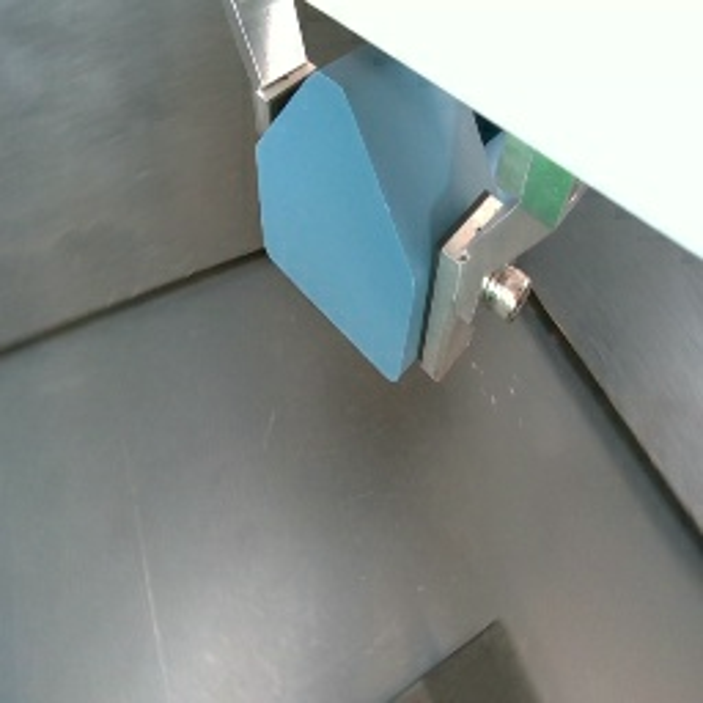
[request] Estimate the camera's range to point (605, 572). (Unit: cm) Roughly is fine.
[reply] 21
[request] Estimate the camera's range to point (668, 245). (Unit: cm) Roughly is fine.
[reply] 23
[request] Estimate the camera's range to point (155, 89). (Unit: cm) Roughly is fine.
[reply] 25
